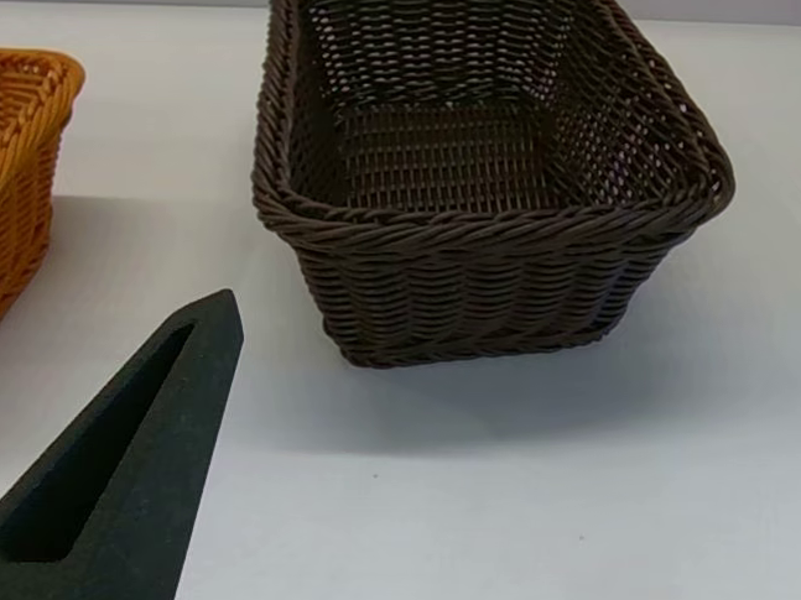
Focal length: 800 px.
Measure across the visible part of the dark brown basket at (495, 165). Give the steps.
Physical size ≈ 19.7 cm
Opposite edges: (256, 163), (723, 153)
Size in the image = √((723 − 256)² + (163 − 153)²) = 467 px
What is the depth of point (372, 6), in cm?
51.3
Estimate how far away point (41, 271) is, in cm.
42.9
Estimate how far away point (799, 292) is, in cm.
41.9
